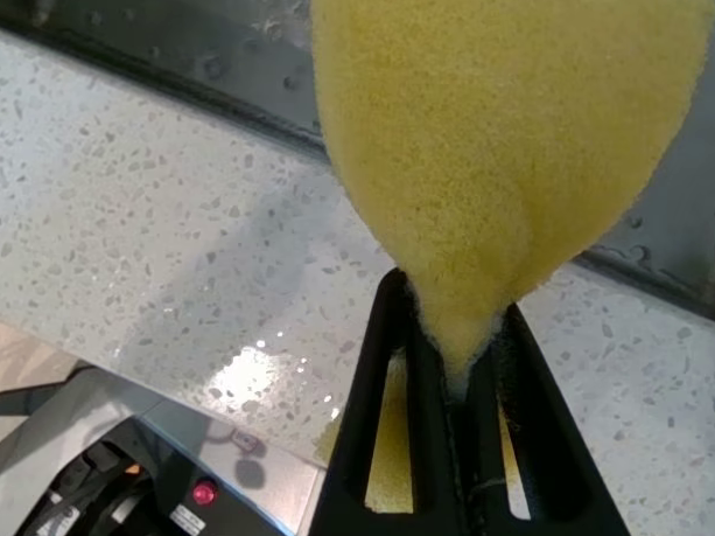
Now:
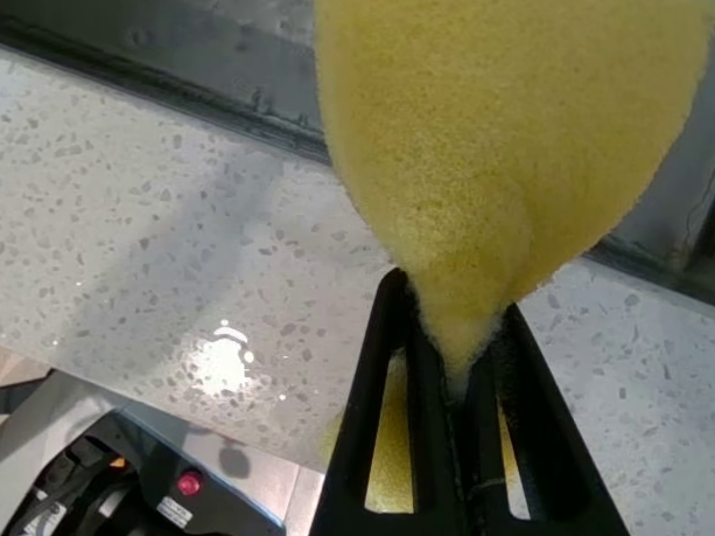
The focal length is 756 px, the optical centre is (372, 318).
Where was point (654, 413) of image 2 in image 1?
[702, 444]
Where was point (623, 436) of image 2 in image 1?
[670, 464]
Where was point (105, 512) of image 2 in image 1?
[118, 517]
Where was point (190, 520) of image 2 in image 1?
[203, 529]
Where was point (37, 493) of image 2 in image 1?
[52, 496]
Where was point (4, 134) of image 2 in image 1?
[80, 147]
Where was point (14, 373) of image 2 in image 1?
[33, 375]
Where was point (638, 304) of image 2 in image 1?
[690, 337]
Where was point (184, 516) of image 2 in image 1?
[197, 525]
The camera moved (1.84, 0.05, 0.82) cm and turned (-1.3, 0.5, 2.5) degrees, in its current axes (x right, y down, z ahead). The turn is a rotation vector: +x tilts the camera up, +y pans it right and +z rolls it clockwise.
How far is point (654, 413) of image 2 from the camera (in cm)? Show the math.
Match in image 1: (702, 444)
Lens distortion: small
With the camera's turn undone = (702, 444) rotated by (1.3, -0.5, -2.5) degrees = (698, 412)
Disparity in x = 698 - 654 = 44 px
Pixels from centre = 698 - 372 = 326 px
Depth = (focal length * move right - pixels from centre * move ahead) / disparity = (756 * 1.84 - 326 * 0.82) / 44 = (1391.04 - 267.32) / 44 = 1123.72 / 44 = 25.5 cm
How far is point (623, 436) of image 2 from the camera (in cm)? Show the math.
Match in image 1: (670, 464)
Lens distortion: small
With the camera's turn undone = (670, 464) rotated by (1.3, -0.5, -2.5) degrees = (667, 433)
Disparity in x = 667 - 623 = 44 px
Pixels from centre = 667 - 372 = 295 px
Depth = (focal length * move right - pixels from centre * move ahead) / disparity = (756 * 1.84 - 295 * 0.82) / 44 = (1391.04 - 241.9) / 44 = 1149.14 / 44 = 26.1 cm
